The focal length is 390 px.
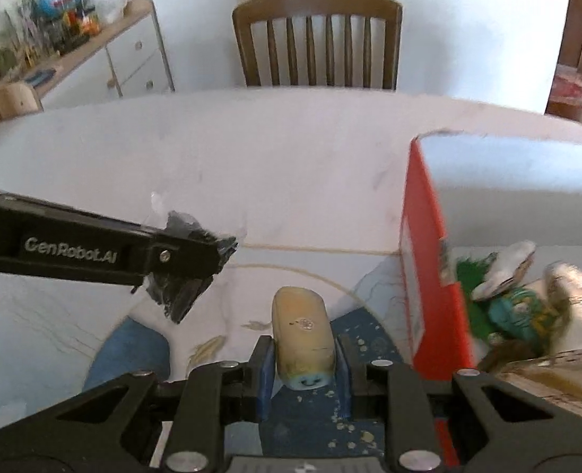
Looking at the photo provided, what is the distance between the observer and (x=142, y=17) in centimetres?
101.3

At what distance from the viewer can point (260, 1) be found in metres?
0.921

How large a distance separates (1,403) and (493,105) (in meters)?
0.667

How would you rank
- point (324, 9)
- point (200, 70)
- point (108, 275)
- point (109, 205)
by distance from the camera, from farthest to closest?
point (200, 70), point (324, 9), point (109, 205), point (108, 275)

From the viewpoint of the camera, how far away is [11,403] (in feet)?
0.835

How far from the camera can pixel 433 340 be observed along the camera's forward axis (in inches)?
7.98

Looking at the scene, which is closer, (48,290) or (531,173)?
(531,173)

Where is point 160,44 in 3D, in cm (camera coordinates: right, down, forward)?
(-43.1, -63.0, 114.9)

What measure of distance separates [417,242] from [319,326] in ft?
0.448

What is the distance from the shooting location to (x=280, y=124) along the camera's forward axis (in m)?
0.481

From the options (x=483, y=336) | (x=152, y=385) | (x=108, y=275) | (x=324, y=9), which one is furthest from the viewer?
(x=324, y=9)

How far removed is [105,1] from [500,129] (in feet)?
3.659

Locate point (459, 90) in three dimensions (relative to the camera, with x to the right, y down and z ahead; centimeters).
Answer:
(54.1, -47.7, 114.4)

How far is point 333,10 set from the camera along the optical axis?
93.3 cm

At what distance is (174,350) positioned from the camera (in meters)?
0.284

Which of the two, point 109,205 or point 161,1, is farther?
point 161,1

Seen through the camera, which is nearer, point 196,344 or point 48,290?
point 196,344

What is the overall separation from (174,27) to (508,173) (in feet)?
3.913

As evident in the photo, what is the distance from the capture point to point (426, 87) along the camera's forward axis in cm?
116.5

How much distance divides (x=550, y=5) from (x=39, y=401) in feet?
4.634

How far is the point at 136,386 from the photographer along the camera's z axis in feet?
0.265

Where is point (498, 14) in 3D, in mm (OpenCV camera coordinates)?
(609, -667, 928)

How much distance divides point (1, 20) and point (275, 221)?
102.0 cm
